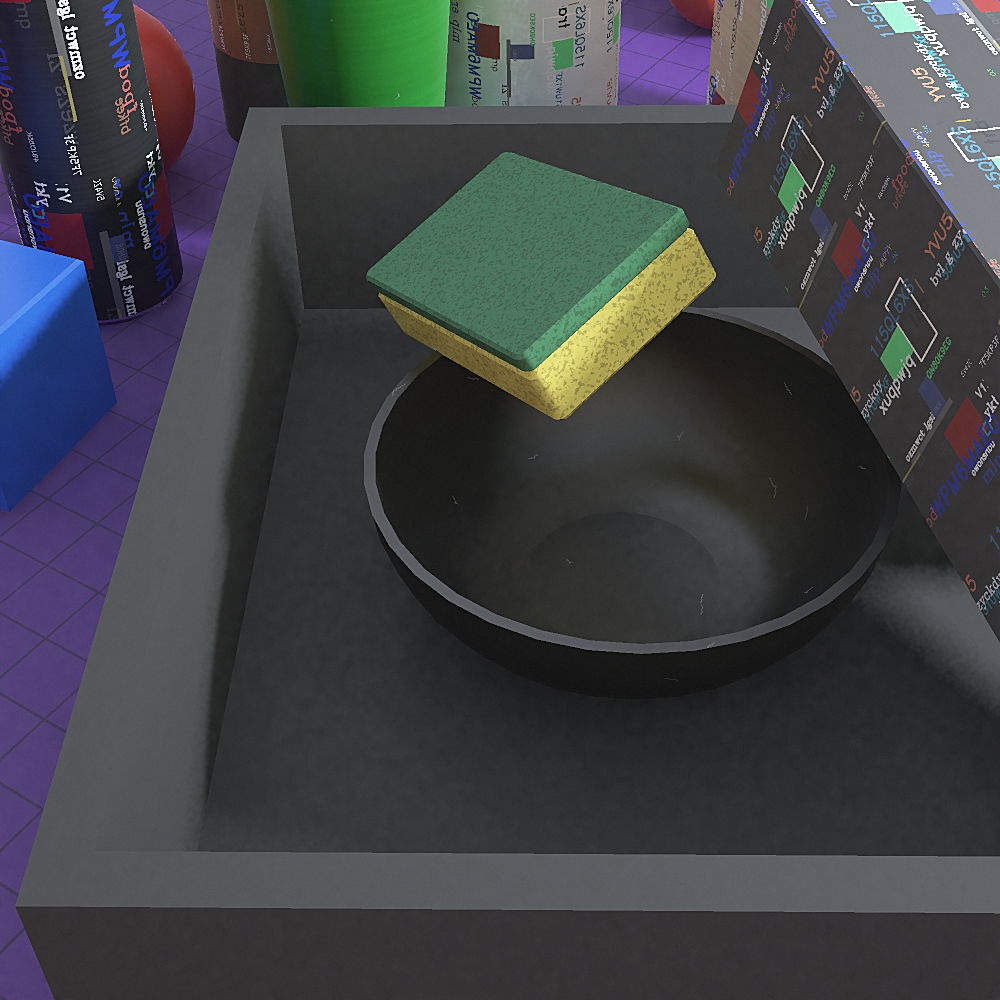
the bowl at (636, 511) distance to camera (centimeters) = 44.7
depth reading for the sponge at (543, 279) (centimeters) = 38.5
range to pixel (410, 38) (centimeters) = 50.7
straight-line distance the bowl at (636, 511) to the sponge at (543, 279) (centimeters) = 9.1
